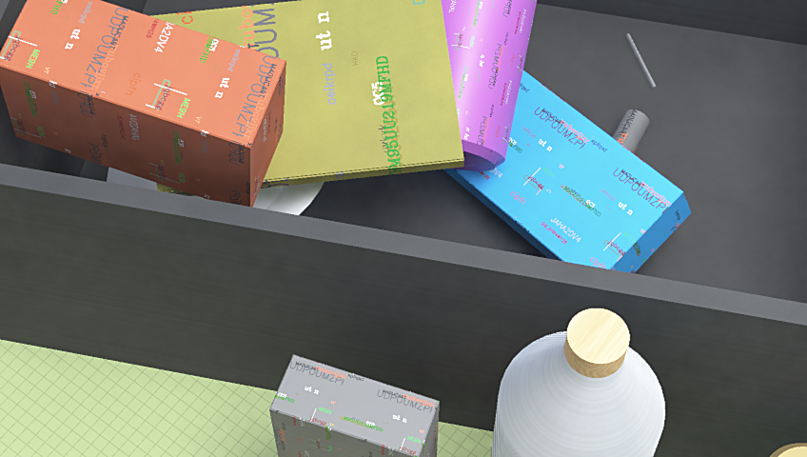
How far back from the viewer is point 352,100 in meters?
0.967

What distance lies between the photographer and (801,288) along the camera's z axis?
3.500 feet

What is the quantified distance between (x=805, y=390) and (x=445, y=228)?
0.322 m

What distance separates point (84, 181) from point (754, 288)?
0.498m

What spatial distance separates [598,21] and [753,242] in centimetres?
23.6

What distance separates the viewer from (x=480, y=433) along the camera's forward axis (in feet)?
3.312

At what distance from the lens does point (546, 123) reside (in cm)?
106.5

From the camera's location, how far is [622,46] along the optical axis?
3.890 ft

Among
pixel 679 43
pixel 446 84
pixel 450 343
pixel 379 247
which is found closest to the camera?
pixel 379 247

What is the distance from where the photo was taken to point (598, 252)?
1.011 metres

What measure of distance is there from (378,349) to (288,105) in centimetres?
17.3

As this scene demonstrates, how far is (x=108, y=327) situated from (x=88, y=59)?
0.215 m

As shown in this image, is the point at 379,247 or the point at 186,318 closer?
the point at 379,247

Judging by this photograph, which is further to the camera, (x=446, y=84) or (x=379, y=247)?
(x=446, y=84)

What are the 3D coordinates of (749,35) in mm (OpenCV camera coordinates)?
(283, -158, 1190)

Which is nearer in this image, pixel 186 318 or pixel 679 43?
pixel 186 318

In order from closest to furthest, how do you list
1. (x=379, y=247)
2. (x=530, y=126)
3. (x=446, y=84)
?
(x=379, y=247) < (x=446, y=84) < (x=530, y=126)

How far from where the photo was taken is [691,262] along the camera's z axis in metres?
1.078

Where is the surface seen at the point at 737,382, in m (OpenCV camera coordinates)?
(0.201, 0.093, 0.878)

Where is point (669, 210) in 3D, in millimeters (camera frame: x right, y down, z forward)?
(185, -12, 1013)

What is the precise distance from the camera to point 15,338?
104.1 centimetres

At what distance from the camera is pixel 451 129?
0.956 meters

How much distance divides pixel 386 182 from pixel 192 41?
0.279 m
